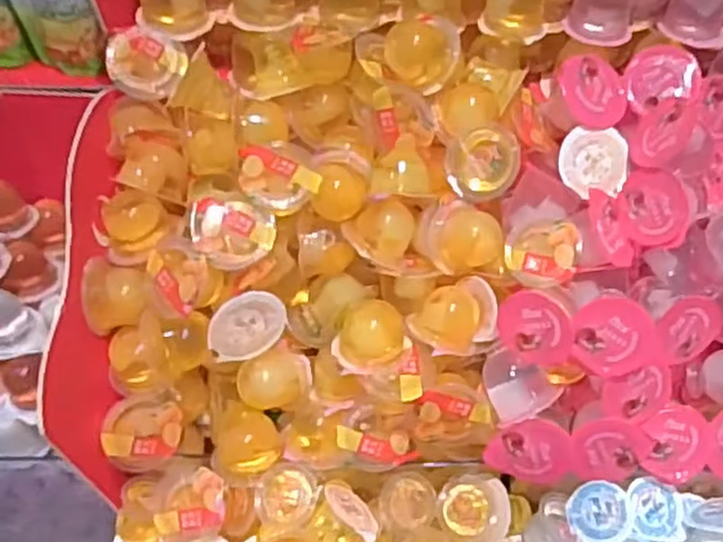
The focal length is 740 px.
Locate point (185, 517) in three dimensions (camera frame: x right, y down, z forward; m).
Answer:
(-0.125, 0.177, 0.542)

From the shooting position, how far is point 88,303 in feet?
1.792

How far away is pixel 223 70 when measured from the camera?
2.146 ft

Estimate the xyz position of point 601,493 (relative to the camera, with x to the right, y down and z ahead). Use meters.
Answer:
(0.179, 0.166, 0.526)

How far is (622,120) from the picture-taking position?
56.0 cm

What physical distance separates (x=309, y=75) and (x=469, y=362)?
253mm

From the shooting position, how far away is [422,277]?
0.559 metres

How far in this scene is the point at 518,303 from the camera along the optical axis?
508mm

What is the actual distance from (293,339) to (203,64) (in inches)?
8.53

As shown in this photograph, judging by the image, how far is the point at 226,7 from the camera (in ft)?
2.007

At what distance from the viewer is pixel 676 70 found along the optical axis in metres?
0.540

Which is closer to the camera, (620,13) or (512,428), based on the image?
(512,428)

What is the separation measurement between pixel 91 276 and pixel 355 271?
0.611 feet

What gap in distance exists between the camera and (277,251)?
21.58 inches

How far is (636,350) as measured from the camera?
1.596 ft

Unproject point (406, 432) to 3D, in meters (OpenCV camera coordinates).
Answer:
(0.034, 0.120, 0.547)

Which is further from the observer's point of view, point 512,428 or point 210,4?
point 210,4

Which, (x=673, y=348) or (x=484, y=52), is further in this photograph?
(x=484, y=52)

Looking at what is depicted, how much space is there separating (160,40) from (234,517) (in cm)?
36.1

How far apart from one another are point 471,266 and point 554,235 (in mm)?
73

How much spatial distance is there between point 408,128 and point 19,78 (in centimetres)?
34.2
